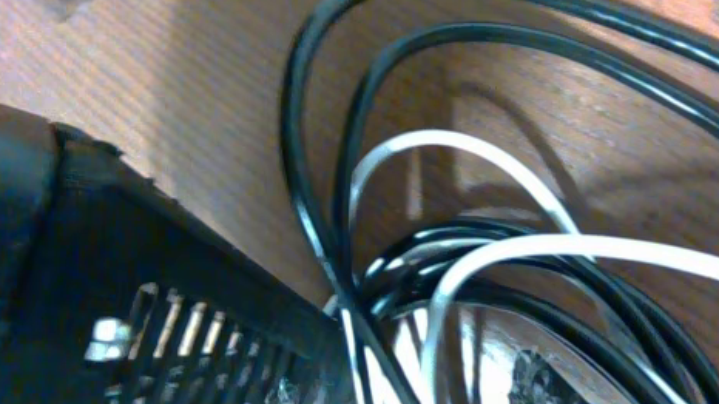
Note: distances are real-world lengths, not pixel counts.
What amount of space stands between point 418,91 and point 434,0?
0.87 inches

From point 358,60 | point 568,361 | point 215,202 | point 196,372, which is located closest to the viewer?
point 196,372

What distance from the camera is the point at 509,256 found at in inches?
4.22

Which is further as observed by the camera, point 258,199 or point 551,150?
point 258,199

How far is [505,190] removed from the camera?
0.12m

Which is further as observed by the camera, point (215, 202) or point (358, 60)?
point (215, 202)

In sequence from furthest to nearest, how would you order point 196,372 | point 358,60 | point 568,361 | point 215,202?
point 215,202, point 358,60, point 568,361, point 196,372

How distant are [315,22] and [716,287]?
11.5cm

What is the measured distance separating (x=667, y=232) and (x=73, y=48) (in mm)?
192

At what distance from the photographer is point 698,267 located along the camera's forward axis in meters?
0.09

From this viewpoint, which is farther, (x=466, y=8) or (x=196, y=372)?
(x=466, y=8)

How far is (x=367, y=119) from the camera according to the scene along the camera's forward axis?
131mm

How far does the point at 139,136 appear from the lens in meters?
0.17

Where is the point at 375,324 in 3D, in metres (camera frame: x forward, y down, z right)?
(0.122, 0.030, 0.004)

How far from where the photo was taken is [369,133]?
0.429 feet

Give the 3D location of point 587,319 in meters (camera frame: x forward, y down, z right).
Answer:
(0.107, 0.026, 0.051)

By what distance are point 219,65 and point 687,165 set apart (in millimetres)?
126

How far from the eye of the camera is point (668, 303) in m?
0.10

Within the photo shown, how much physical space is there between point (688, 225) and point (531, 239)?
3.2 centimetres

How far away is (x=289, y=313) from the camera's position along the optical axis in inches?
4.08

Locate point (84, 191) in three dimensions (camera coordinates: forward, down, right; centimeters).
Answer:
(6.4, -0.1, -3.3)

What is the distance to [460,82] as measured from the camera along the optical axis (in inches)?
4.71

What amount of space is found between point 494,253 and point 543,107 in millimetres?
35
